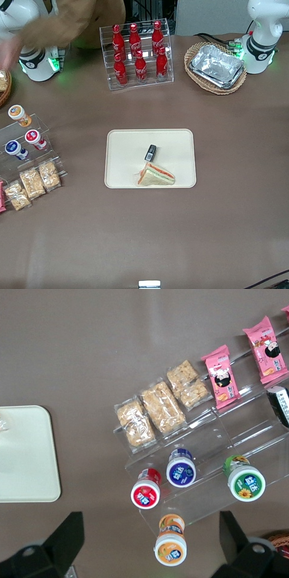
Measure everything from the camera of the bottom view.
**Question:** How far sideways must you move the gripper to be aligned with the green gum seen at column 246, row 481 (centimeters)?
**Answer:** Something like 12.9 cm right.

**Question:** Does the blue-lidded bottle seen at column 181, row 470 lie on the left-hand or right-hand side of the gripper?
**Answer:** Looks like right.

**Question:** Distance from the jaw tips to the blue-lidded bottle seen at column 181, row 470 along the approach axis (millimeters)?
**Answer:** 269 mm along the approach axis.

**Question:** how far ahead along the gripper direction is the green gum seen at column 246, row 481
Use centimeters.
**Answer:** 20.1 cm ahead.

